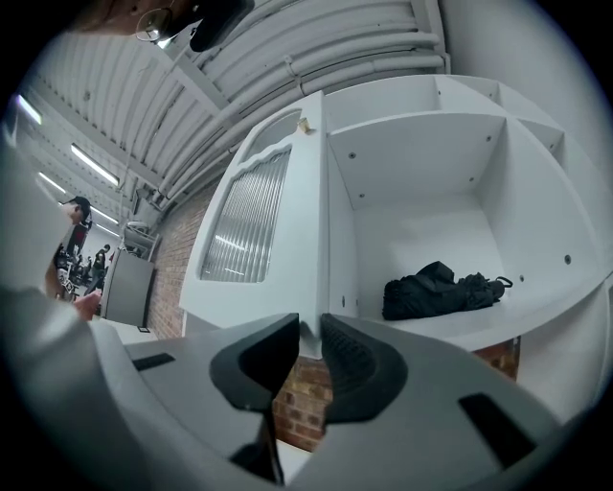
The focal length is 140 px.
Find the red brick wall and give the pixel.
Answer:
(302,407)

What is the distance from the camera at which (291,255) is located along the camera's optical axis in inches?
5.56

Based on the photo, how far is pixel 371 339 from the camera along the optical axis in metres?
0.06

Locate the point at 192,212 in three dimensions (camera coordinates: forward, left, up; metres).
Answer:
(1.373, 1.350, 0.334)

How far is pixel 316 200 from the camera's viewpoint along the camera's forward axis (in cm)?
15.1

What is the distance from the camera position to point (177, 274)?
0.97 meters

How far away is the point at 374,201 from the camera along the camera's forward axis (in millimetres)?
383

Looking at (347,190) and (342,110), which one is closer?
(347,190)

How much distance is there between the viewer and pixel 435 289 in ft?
0.64

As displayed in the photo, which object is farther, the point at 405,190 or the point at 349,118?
the point at 349,118

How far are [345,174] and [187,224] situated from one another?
5.630ft

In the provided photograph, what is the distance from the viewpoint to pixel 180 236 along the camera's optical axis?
1.27m

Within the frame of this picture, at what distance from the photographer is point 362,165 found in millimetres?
283

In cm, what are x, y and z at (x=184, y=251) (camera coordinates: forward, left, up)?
(105.6, 112.4, -9.1)

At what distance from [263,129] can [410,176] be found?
480 mm

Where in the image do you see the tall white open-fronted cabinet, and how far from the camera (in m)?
(421,172), 0.270 m

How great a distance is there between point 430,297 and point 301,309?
0.758 feet

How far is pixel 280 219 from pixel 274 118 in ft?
1.56

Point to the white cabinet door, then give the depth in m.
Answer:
[288,229], 0.152 m

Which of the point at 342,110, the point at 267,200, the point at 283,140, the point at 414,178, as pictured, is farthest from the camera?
the point at 342,110
